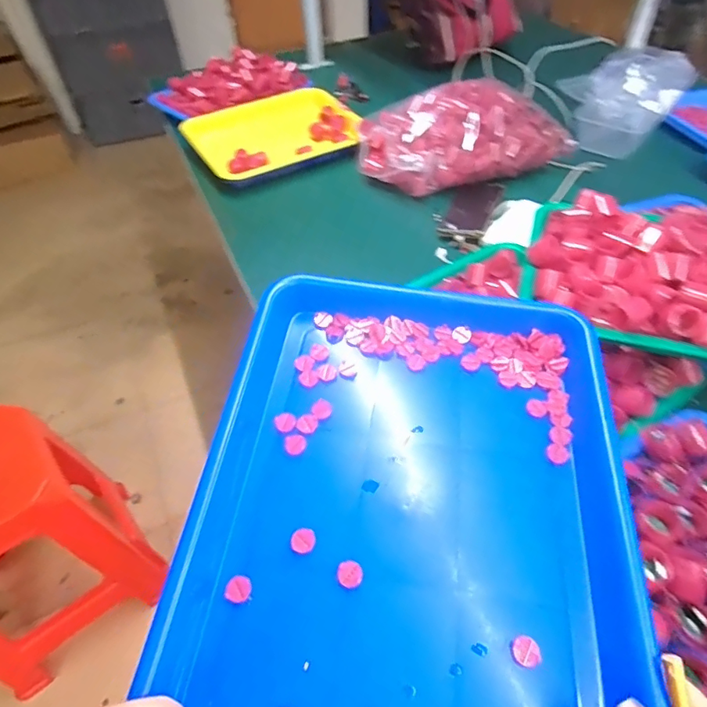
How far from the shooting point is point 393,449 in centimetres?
33.0

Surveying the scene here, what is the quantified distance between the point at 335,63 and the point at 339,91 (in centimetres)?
23.9

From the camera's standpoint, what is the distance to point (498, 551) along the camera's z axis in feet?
0.962

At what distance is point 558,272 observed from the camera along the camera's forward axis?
562 millimetres

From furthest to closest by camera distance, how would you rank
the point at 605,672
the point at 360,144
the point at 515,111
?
the point at 360,144
the point at 515,111
the point at 605,672

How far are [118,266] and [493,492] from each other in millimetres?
1903

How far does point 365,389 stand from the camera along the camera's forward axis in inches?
14.18

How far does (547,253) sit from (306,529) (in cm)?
44.2

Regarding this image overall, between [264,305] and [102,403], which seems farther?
[102,403]

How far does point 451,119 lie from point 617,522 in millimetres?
749

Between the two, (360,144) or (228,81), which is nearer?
(360,144)

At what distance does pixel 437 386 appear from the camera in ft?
1.186

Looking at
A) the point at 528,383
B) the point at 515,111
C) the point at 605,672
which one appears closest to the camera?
the point at 605,672

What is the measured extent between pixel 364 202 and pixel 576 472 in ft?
2.334

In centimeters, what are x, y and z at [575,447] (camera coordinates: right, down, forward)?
(14.8, 6.3, 33.1)

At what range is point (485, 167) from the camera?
864mm

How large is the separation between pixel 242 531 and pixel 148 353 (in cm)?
145.5

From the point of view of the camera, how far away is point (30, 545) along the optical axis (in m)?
1.283

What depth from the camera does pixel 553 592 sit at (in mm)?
280

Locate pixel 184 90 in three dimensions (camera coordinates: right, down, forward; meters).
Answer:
(-0.389, -0.605, 1.141)

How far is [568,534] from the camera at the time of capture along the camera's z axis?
298 mm

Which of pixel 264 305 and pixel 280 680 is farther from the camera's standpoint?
pixel 264 305

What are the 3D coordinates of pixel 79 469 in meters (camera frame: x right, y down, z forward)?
(-0.638, 0.270, 1.154)
